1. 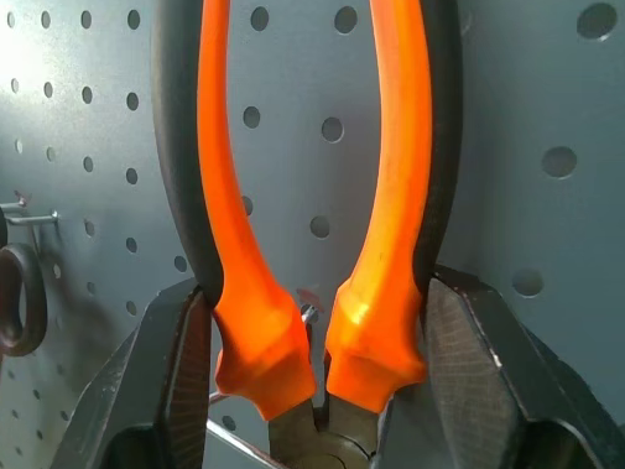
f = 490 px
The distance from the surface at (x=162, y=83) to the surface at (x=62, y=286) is 15.6cm.
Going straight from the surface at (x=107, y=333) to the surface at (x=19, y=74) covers 11.0cm.
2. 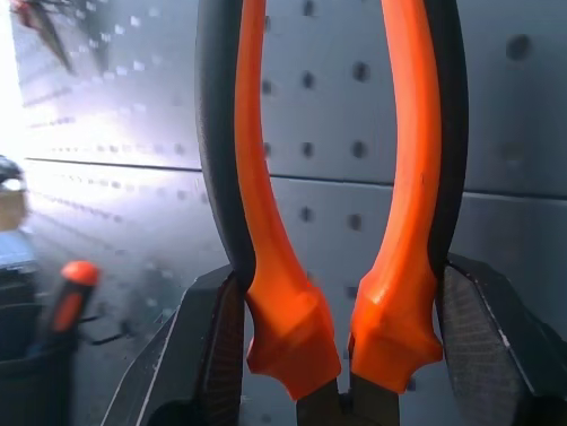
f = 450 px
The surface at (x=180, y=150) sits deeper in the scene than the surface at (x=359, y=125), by 8.9cm.
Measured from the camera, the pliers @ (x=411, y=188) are 8.2cm away.
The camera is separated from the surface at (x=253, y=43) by 7.7cm.
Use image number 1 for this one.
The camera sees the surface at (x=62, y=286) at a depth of 19.6cm.
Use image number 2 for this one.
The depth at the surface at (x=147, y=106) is 25.8cm.
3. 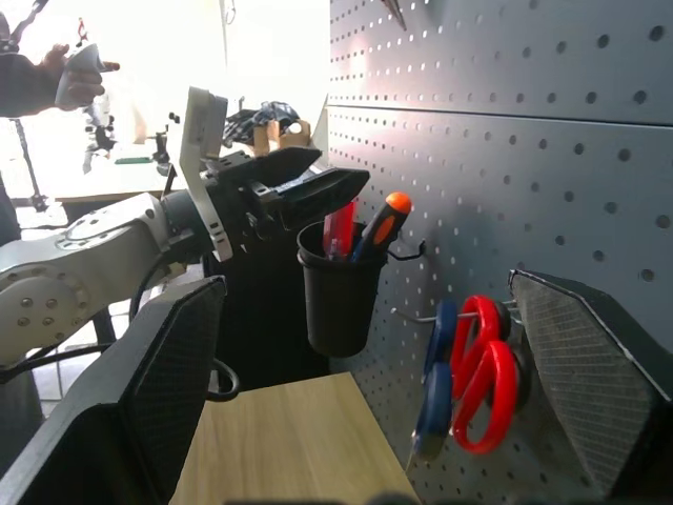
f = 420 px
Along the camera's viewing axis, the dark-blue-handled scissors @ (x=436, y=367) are 26.0cm out.
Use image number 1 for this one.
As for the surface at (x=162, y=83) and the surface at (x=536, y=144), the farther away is the surface at (x=536, y=144).
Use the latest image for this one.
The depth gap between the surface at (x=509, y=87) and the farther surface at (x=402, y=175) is 15.9cm.
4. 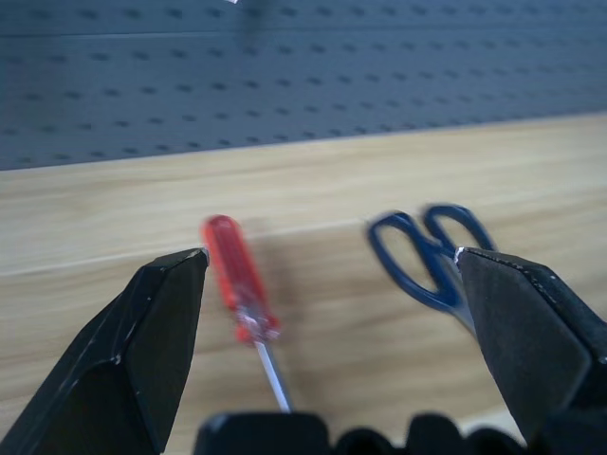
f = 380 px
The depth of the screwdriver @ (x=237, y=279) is 20.7cm.
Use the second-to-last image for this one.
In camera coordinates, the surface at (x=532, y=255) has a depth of 24.2cm.
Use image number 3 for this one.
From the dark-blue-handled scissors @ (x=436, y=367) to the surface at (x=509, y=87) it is 17.7cm.
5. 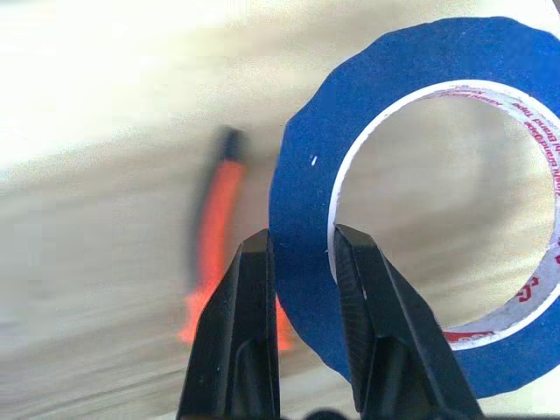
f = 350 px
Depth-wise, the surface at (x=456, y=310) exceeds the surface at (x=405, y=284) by 8.5cm.
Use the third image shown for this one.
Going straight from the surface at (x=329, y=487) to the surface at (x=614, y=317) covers 45.5cm.
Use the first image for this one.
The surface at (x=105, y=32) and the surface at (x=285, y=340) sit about 12.5cm from each other.
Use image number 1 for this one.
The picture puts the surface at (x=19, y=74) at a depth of 18.6cm.
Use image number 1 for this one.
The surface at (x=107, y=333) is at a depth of 18.4cm.
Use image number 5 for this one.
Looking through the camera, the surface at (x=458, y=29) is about 10.2cm away.
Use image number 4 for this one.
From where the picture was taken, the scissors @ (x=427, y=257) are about 24.3cm away.
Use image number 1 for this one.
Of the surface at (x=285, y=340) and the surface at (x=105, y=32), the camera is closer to the surface at (x=285, y=340).
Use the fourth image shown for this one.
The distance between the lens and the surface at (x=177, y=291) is 8.3cm.
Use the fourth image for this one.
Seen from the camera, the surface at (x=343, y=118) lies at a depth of 31.6cm.
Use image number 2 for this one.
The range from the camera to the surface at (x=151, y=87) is 25.1cm.
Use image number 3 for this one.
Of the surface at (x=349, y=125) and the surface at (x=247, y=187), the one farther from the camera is the surface at (x=349, y=125).
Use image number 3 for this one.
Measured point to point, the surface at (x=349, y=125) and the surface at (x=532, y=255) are 37.0cm apart.
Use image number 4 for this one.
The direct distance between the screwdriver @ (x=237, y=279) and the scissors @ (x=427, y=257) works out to 12.2cm.
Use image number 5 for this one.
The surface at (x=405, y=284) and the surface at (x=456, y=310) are 10.7cm apart.
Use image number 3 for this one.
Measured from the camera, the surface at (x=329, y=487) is 45.2cm away.
